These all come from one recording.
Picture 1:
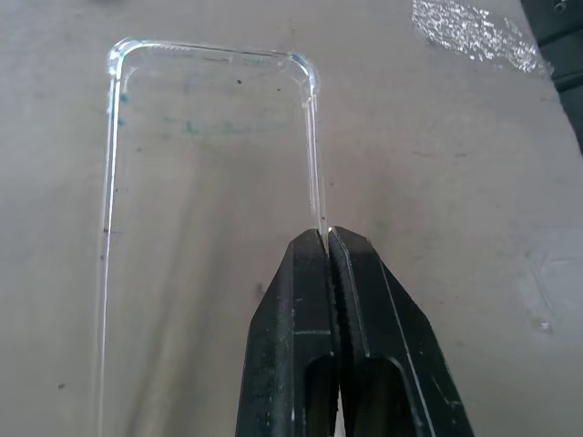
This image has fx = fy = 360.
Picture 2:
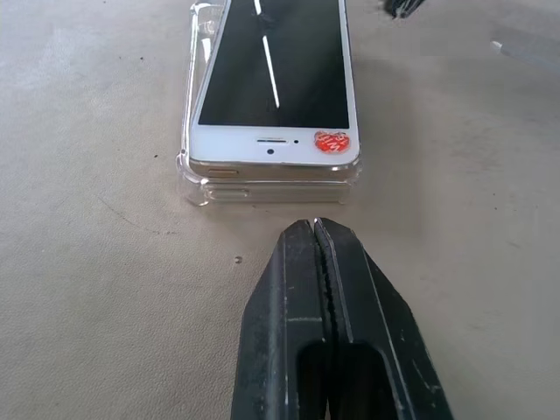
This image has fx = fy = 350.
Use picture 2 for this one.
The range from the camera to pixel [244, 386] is 61 millimeters.
